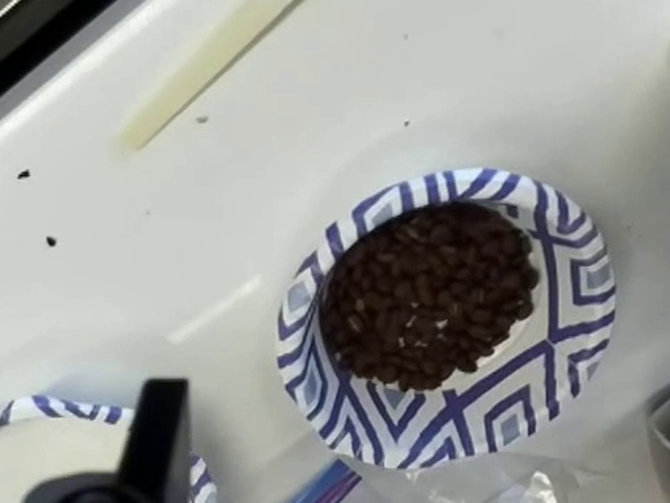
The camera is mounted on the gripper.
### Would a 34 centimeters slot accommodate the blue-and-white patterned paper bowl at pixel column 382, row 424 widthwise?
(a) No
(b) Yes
(b) Yes

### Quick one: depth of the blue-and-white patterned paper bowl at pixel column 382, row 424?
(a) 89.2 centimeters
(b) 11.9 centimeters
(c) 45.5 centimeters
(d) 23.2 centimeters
(c) 45.5 centimeters

